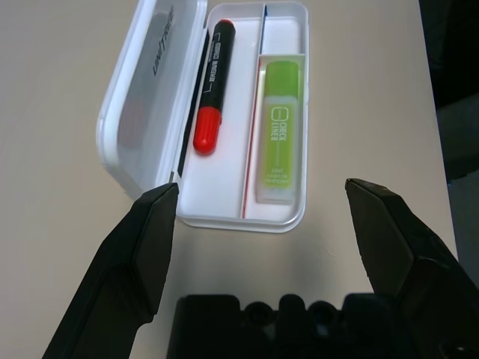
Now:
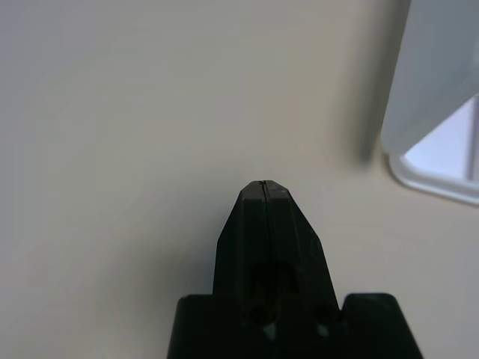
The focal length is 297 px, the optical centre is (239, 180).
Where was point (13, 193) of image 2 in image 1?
out of view
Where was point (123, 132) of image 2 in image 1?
out of view
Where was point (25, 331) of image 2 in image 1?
out of view
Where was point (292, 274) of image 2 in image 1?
on the gripper
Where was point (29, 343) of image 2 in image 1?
out of view
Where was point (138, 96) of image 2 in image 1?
out of view
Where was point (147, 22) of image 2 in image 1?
out of view
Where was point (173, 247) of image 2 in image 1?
out of view
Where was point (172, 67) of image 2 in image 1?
out of view
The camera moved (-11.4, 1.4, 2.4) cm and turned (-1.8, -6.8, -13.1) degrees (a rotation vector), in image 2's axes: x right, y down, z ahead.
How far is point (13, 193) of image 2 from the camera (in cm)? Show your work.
In image 1: out of view, so can't triangulate
Estimated depth ~ 19.8 cm
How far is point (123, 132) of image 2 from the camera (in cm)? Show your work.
In image 1: out of view, so can't triangulate
Estimated depth ~ 21.0 cm
